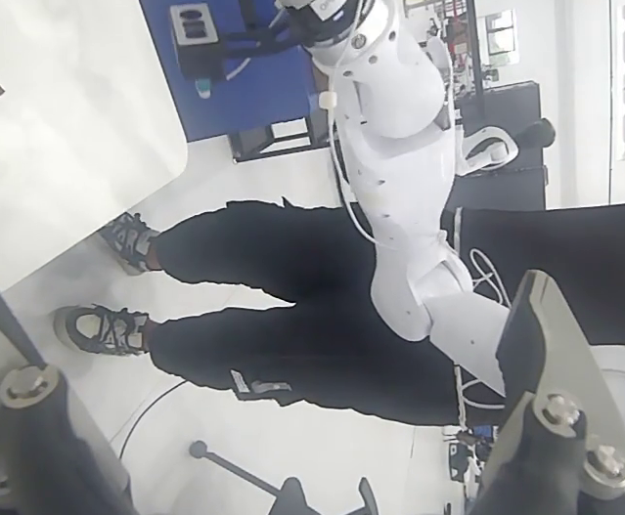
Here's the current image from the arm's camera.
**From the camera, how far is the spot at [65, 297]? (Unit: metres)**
1.260m

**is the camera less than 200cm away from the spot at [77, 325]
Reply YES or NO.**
YES

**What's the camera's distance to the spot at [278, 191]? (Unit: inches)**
102.6in

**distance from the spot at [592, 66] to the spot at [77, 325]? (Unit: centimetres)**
737.8cm

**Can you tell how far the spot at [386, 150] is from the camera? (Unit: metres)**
0.455m

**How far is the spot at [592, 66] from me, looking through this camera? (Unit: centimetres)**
637.3cm

